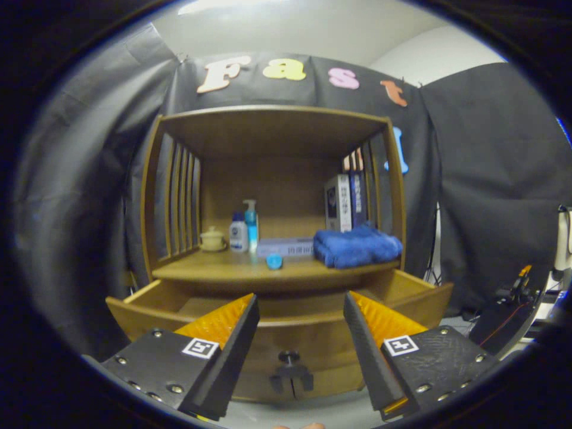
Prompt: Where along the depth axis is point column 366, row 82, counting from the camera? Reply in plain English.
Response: The depth of point column 366, row 82 is 35.8 inches.

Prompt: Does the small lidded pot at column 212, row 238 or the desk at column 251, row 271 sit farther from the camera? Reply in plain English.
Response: From the camera's viewpoint, the farther of the small lidded pot at column 212, row 238 and the desk at column 251, row 271 is the small lidded pot.

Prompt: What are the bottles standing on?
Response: A wooden shelf

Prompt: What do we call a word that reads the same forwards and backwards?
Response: A palindrome

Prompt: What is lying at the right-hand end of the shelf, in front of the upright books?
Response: It is a blue towel.

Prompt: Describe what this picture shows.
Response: A fisheye view past two black and orange gripper fingers shows a wooden cabinet with an open drawer and a shelf holding bottles, books, a lidded pot and a blue cloth, with colourful letters above.

